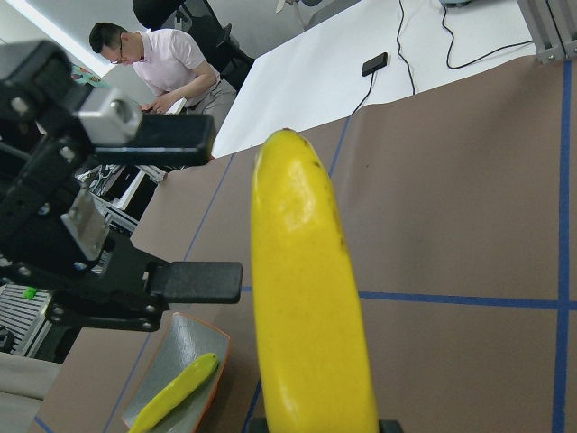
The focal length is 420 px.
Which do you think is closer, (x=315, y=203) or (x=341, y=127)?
(x=315, y=203)

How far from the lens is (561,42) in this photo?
0.572 m

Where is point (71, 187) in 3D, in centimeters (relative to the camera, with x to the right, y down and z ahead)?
(-8.3, -1.1, 15.9)

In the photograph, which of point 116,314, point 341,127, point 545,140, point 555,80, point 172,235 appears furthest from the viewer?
point 172,235

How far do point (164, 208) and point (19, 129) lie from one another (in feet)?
3.880

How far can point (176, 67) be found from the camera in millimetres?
2412

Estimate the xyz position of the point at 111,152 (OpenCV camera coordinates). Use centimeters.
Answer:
(-5.5, -2.0, 12.9)

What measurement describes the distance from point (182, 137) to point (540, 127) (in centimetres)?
57.7

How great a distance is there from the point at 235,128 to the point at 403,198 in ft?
3.249

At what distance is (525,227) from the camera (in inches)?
19.69

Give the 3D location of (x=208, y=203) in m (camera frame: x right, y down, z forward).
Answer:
(-0.212, -0.031, 1.105)

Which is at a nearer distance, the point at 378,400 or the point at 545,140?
the point at 378,400

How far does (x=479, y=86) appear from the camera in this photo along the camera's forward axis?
67.5cm

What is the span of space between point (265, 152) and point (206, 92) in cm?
245.3

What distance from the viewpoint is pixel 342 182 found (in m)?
0.778

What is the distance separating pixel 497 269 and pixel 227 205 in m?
0.672

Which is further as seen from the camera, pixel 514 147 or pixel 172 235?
pixel 172 235

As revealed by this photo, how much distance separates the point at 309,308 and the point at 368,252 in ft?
1.707

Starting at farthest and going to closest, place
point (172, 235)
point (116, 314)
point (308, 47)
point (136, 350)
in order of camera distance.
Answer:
1. point (308, 47)
2. point (172, 235)
3. point (136, 350)
4. point (116, 314)

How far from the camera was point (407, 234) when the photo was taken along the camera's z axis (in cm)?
61.1

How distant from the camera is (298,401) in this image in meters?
0.132

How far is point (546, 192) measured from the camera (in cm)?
50.6

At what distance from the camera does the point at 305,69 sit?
1.399 meters
